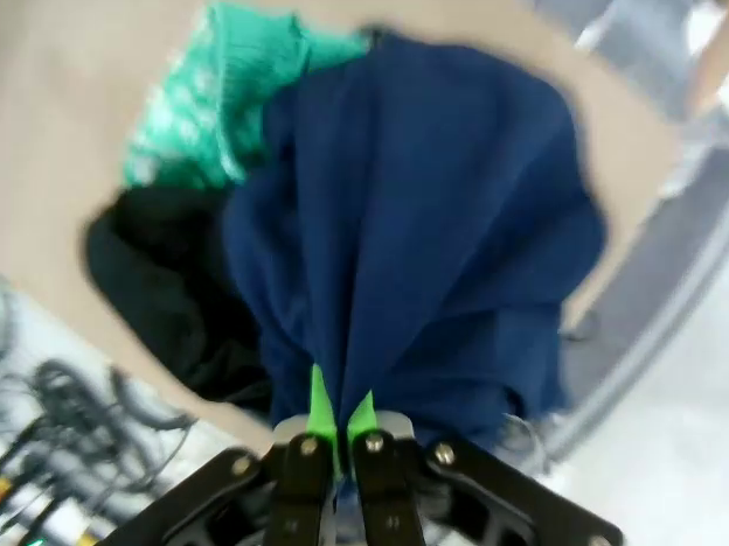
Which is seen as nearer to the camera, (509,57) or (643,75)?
(509,57)

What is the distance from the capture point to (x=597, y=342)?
1.37 meters

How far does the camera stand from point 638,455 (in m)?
1.13

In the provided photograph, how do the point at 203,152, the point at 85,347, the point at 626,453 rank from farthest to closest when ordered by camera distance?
the point at 626,453, the point at 85,347, the point at 203,152

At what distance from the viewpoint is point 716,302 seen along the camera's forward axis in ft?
3.74

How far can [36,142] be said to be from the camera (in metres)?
0.40

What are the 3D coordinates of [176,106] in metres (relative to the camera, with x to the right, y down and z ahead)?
(-0.113, -0.101, 0.227)

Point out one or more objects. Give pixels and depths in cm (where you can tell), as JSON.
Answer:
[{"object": "navy cloth", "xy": [424, 238]}, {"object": "black garment", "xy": [157, 286], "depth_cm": 24.9}]

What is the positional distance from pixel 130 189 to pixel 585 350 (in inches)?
59.98

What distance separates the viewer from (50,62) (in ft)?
1.20

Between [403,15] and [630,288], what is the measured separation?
4.408 ft

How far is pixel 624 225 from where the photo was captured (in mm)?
389

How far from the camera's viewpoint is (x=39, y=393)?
2.160 feet

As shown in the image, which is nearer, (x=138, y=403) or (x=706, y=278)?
(x=138, y=403)

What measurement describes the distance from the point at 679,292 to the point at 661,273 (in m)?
0.13

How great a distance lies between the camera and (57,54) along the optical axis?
0.36m

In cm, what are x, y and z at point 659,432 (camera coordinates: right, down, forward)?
(98.0, 52.2, 110.0)

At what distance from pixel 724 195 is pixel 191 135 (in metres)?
1.75
